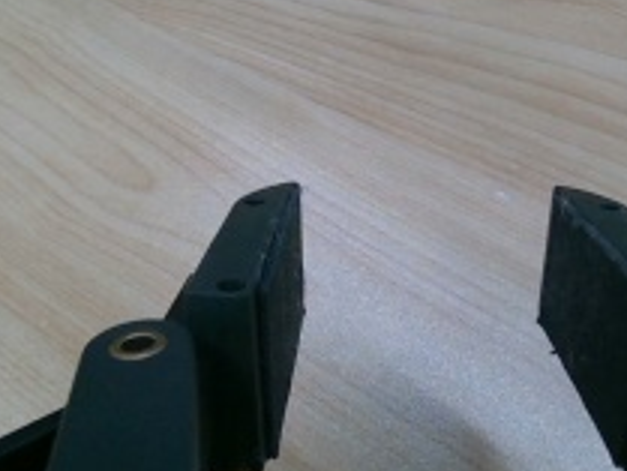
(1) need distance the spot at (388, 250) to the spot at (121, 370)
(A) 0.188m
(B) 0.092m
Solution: (B) 0.092m
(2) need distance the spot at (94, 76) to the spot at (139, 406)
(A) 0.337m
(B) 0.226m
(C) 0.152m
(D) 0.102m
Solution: (C) 0.152m
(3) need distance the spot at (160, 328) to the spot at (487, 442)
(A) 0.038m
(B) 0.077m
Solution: (B) 0.077m
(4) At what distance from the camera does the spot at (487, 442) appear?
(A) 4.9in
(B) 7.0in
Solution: (A) 4.9in
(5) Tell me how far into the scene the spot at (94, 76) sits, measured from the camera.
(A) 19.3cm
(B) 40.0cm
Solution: (A) 19.3cm
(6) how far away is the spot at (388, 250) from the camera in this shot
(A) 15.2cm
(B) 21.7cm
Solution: (A) 15.2cm
